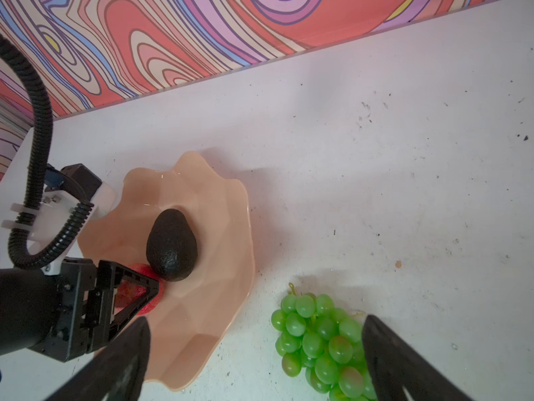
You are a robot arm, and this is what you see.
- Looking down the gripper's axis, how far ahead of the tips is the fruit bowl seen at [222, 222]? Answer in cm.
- around 19.7 centimetres
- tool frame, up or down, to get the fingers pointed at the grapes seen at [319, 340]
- down
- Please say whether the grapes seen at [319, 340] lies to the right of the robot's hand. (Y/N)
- Y
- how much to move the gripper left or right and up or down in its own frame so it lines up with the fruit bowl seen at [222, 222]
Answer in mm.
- 41 millimetres left / 76 millimetres down
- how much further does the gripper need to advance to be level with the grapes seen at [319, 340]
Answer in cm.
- around 6.0 centimetres
